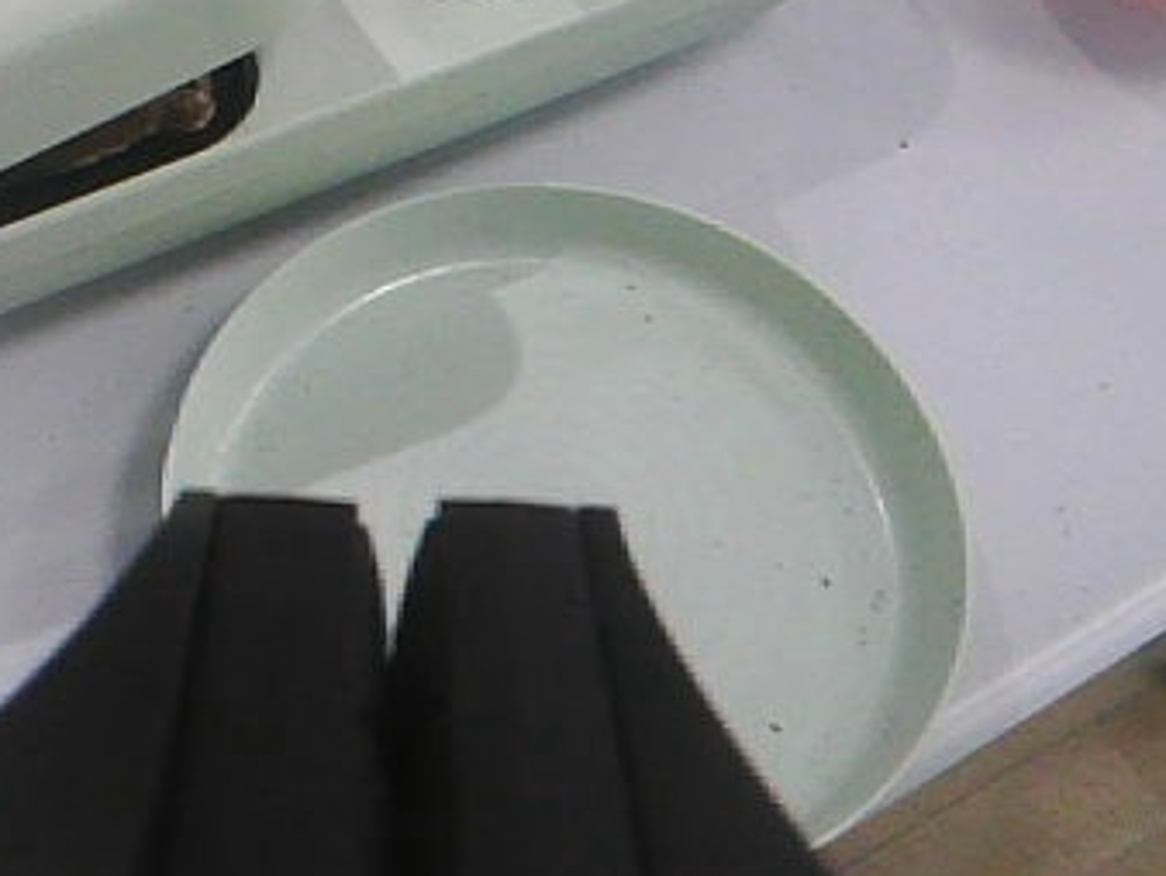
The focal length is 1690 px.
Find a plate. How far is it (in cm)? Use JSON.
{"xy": [546, 346], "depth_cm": 43.8}
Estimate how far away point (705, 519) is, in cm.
40.9
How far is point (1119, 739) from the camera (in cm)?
118.8
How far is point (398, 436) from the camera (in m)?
0.42
